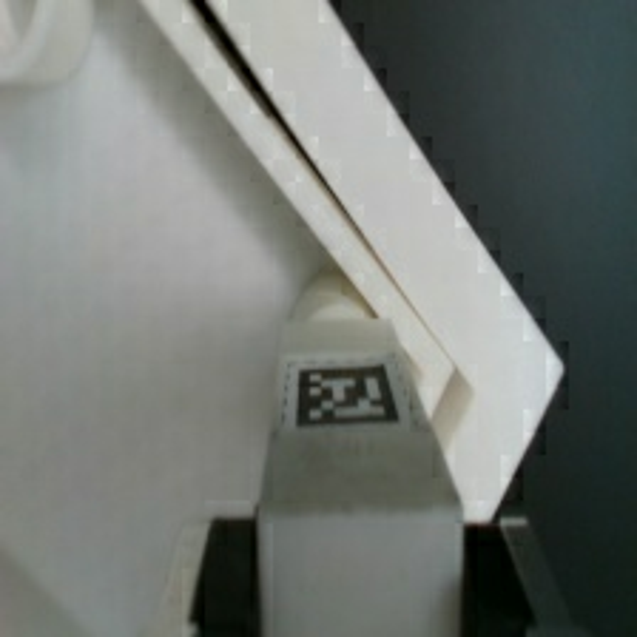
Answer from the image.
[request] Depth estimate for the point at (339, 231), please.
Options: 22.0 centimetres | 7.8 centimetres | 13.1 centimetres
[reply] 13.1 centimetres
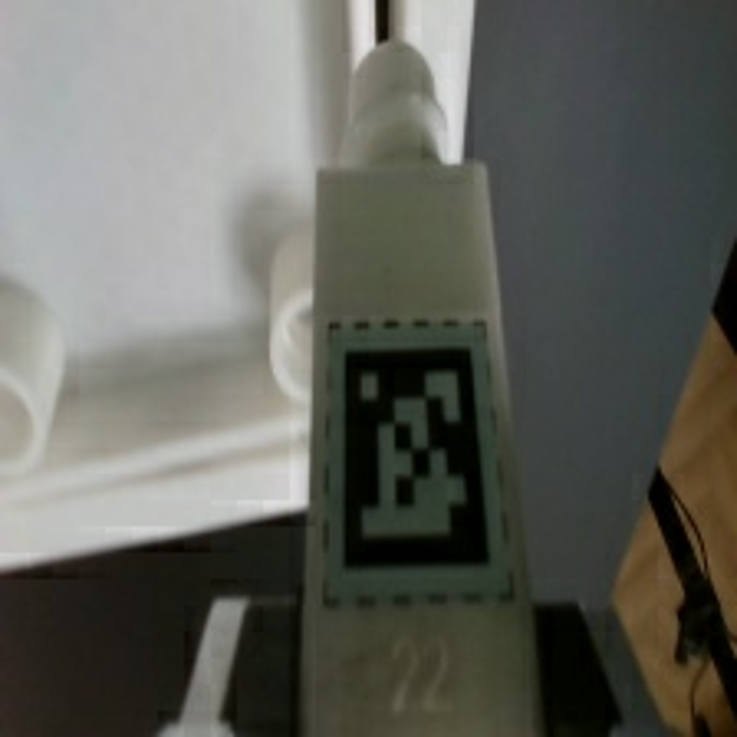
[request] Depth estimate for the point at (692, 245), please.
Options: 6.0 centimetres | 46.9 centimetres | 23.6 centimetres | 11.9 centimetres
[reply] 23.6 centimetres
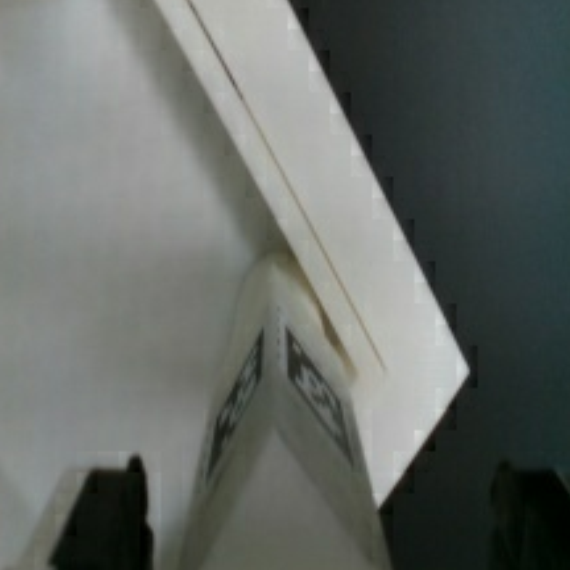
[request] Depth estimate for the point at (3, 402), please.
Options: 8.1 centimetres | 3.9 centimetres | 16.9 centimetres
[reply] 16.9 centimetres
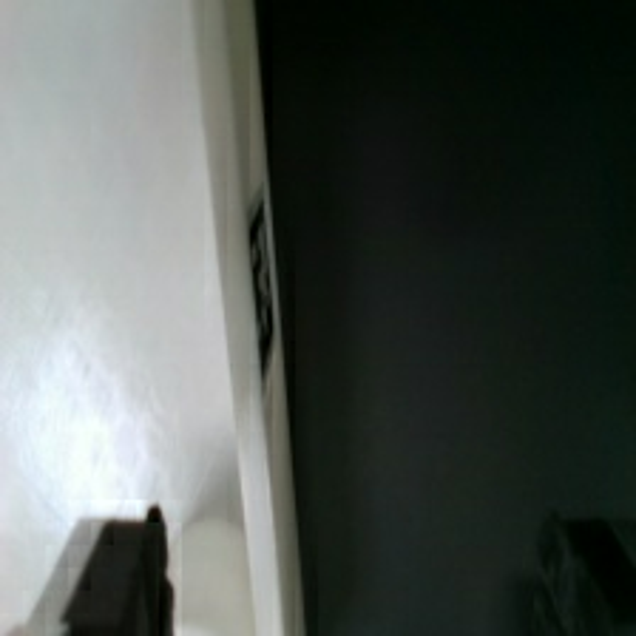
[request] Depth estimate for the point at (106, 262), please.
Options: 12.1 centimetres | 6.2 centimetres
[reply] 12.1 centimetres
